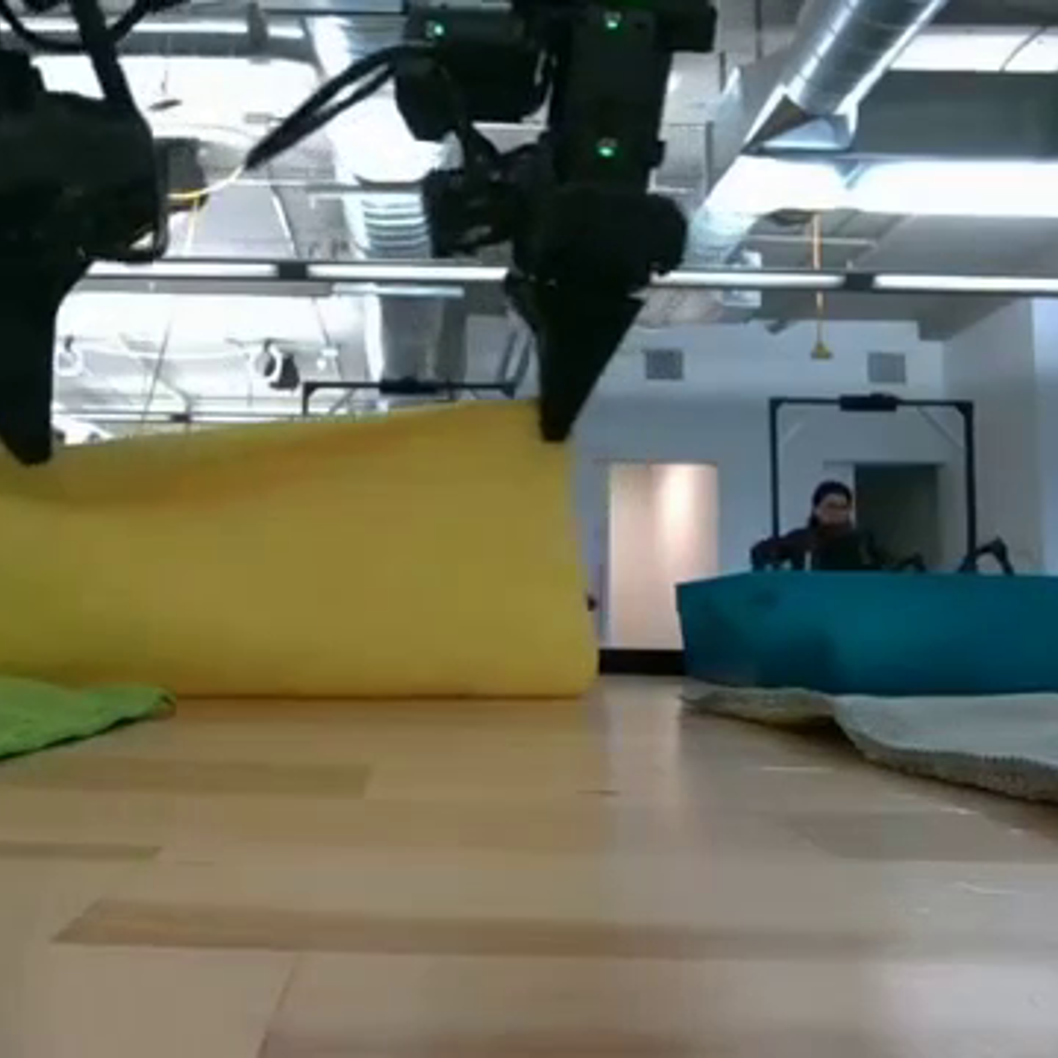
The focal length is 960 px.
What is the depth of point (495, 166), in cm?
43.8
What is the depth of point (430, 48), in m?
0.47
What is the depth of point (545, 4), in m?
0.48
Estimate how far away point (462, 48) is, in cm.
46.7
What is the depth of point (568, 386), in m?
0.48
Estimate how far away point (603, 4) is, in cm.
45.1
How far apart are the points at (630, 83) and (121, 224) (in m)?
0.24
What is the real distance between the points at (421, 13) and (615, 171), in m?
0.13
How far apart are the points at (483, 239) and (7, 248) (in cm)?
24.1
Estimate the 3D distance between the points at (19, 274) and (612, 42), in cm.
29.1
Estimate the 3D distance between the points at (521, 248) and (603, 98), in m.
0.08
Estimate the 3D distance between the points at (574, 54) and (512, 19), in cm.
3.5
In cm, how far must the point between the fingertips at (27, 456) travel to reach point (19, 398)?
2.4
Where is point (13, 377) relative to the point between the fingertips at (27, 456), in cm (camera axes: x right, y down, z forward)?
0.0, -2.8, -1.4
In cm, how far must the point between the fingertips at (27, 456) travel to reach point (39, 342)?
4.4
